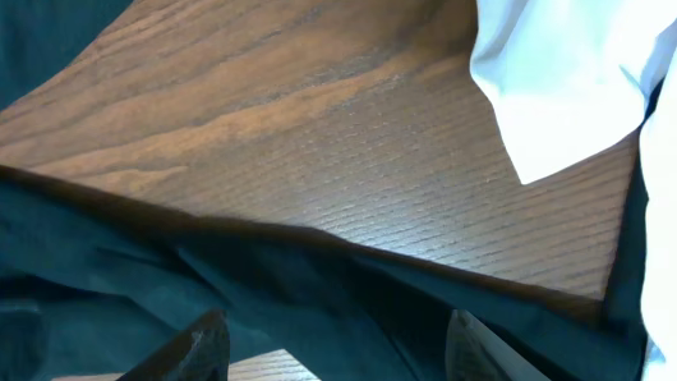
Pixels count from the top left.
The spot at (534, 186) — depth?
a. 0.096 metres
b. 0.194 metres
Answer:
b
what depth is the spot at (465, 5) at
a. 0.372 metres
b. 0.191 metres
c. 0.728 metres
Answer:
b
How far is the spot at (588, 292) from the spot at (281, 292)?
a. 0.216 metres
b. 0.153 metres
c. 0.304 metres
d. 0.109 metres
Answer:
b
